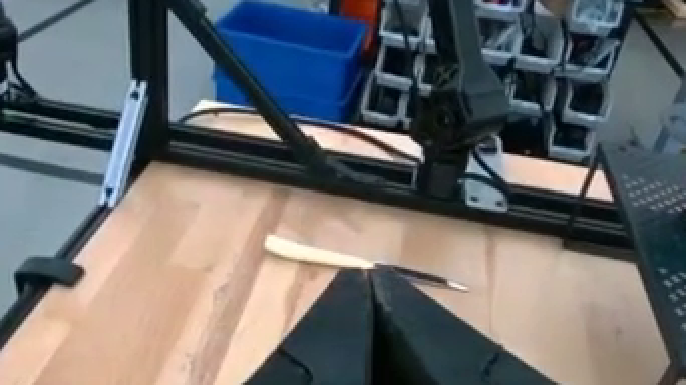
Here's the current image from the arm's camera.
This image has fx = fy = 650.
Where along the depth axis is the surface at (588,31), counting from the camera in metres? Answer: about 2.2 m
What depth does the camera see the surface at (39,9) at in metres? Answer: about 3.4 m
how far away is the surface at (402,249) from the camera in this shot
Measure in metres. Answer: about 0.7 m
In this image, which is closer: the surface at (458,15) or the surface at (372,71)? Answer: the surface at (458,15)
